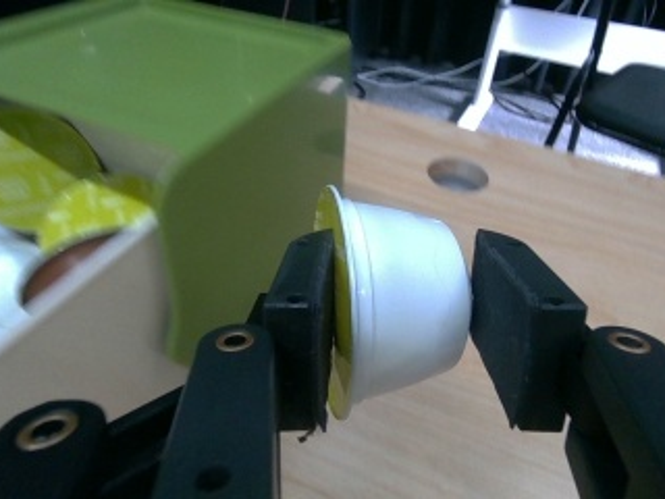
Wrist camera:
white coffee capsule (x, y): (397, 304)
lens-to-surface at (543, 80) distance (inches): 73.6
